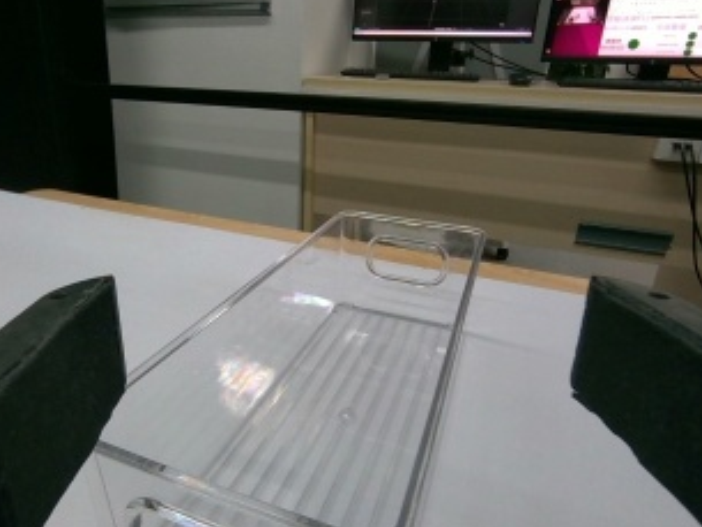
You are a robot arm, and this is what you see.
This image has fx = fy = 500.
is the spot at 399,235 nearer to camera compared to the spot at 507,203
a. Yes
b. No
a
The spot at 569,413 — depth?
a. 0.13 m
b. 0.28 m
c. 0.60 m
b
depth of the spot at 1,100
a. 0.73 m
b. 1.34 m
b
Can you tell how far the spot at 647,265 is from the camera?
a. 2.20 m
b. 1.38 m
b
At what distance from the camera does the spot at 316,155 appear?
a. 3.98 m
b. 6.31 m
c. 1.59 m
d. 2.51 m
c
